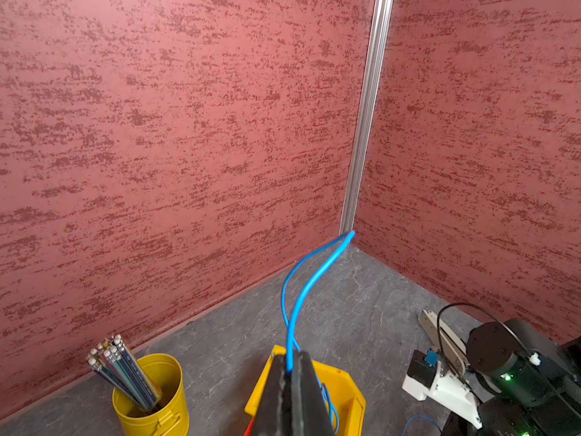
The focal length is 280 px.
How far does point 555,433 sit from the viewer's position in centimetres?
29.5

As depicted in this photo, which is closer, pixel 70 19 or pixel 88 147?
pixel 70 19

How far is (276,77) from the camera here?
591 mm

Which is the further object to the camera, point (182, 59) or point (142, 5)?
point (182, 59)

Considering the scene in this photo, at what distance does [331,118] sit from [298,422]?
0.78 meters

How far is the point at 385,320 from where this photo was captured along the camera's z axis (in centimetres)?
70.4

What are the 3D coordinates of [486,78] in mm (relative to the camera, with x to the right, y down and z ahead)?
(448, -299, 622)

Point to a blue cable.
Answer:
(313, 280)

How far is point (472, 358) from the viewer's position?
1.065 ft

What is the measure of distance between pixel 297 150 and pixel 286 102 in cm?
12.3

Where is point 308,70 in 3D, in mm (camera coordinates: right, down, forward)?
(42, -328, 644)

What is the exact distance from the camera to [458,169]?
71.5 centimetres

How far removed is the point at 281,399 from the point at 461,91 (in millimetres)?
798

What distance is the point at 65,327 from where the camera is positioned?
1.631 ft

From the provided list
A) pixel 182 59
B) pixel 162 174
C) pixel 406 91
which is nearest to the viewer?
pixel 182 59

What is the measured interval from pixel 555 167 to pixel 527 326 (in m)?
0.46

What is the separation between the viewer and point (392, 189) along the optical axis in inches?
34.12

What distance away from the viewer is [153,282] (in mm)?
583
